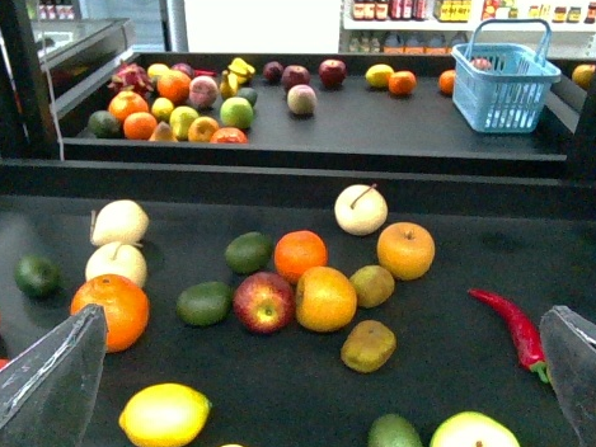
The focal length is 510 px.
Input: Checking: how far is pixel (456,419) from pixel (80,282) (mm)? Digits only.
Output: 575
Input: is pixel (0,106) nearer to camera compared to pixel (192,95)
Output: Yes
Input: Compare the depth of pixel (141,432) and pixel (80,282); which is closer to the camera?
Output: pixel (141,432)
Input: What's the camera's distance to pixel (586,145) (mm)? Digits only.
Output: 923
